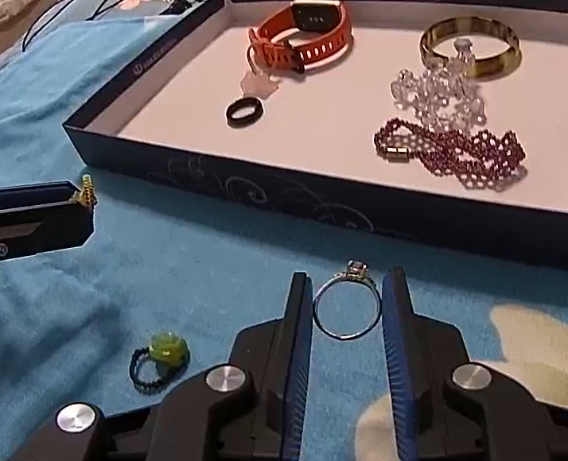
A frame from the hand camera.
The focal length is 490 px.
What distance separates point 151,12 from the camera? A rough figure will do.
76 cm.
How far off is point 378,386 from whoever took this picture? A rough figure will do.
16 cm.
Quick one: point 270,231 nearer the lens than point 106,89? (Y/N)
Y.
